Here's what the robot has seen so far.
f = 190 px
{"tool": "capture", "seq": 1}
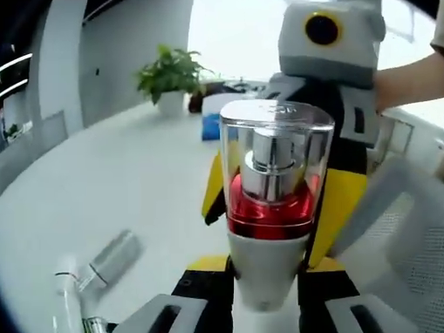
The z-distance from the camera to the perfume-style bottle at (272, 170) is 5.8 centimeters.
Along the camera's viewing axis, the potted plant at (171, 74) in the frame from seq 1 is 73.9 centimeters out.
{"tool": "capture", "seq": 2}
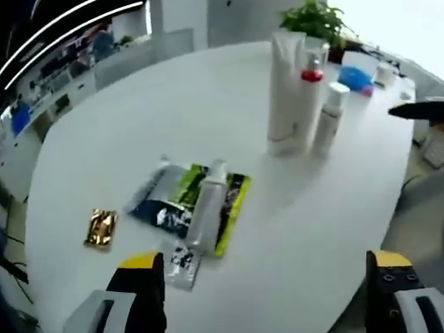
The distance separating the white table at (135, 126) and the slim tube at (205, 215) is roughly 32.3 centimeters.
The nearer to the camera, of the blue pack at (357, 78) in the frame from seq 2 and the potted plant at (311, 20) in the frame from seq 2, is the blue pack.
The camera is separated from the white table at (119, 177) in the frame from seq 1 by 39.7 centimeters.
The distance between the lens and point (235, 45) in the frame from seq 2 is 101.9 centimeters.
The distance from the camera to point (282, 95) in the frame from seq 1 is 12.2 centimeters.
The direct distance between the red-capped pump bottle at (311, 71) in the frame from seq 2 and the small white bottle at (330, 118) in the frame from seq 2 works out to 7.2 centimeters.
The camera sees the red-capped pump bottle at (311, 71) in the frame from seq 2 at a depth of 20.9 centimeters.
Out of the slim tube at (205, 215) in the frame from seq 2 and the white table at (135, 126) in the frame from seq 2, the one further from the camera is the white table.
